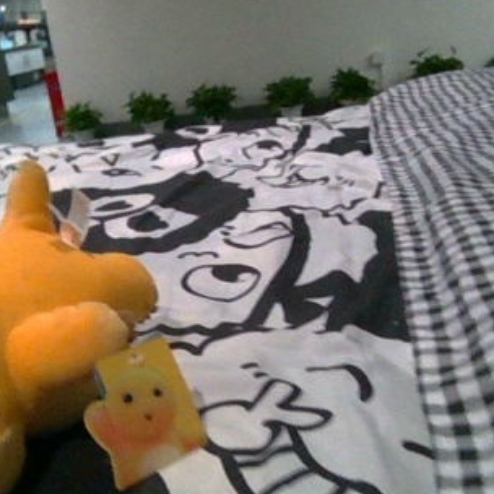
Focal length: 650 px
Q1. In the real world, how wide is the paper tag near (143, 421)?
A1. 5.7 centimetres

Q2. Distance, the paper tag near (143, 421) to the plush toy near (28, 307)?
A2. 8.5 centimetres

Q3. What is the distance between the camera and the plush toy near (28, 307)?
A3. 34.3 centimetres

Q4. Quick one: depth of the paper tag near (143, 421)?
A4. 33.0 centimetres

